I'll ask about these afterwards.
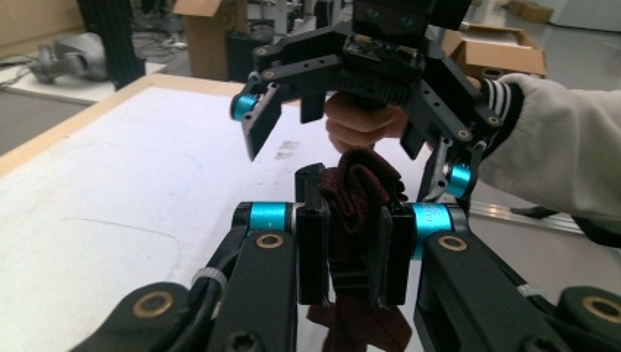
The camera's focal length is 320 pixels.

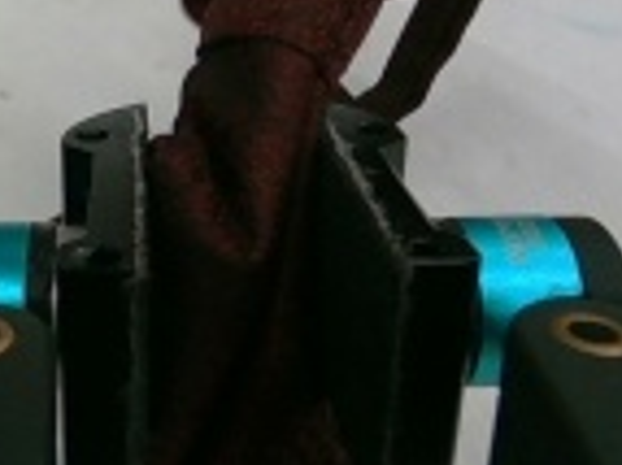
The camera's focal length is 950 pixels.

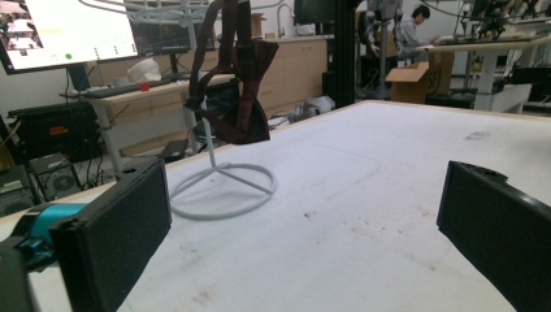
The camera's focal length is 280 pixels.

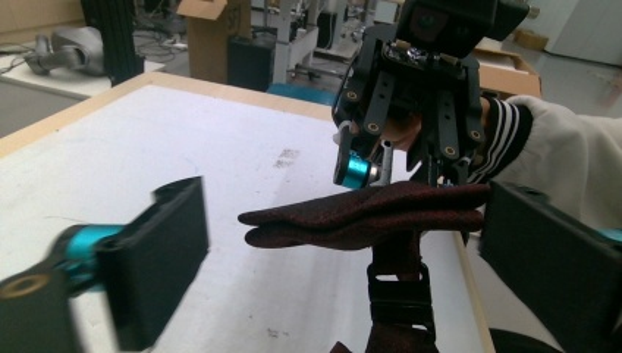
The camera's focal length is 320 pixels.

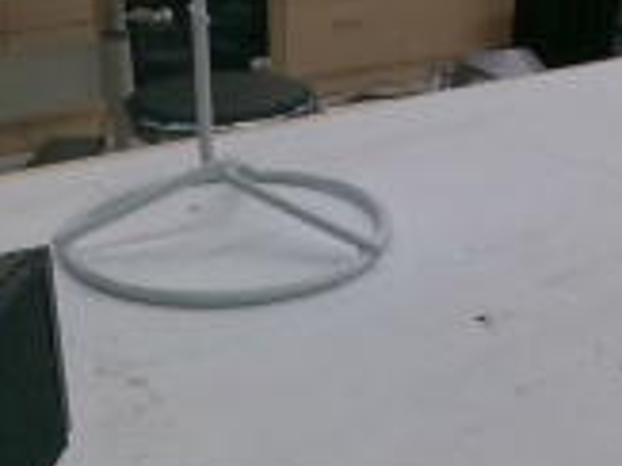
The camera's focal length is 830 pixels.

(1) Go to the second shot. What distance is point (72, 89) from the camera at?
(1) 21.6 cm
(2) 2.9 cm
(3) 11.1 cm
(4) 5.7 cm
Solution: 1
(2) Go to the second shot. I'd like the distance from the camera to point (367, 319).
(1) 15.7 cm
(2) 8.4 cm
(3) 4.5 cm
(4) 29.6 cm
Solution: 2
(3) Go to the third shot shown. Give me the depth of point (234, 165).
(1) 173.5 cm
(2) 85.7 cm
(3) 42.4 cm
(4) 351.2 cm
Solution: 3
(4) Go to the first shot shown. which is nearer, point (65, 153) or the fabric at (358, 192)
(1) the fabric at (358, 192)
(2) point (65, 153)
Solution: 1
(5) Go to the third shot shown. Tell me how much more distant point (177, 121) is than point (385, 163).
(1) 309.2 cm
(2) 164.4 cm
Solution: 2
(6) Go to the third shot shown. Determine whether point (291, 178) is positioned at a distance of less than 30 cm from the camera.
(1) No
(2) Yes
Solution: 1
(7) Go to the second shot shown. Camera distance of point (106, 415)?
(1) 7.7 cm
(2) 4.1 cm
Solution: 1
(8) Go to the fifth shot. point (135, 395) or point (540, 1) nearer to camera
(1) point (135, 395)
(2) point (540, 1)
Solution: 1
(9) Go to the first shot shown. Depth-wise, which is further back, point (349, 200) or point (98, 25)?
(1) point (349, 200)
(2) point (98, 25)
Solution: 2
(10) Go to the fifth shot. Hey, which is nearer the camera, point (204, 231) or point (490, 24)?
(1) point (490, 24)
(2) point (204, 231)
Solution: 2
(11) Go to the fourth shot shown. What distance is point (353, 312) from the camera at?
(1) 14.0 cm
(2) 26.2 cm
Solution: 2
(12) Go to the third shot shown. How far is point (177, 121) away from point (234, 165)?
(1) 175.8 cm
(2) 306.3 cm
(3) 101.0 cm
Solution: 1
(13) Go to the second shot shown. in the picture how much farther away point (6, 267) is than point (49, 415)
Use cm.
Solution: 2.0 cm
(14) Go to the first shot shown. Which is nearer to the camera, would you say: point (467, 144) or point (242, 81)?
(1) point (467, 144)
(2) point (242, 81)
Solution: 1
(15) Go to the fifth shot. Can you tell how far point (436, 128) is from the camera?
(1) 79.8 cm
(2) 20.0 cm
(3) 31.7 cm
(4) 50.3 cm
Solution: 4
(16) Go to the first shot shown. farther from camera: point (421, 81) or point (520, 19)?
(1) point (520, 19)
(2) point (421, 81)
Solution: 1
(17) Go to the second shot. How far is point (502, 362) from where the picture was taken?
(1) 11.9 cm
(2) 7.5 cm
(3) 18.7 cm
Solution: 2
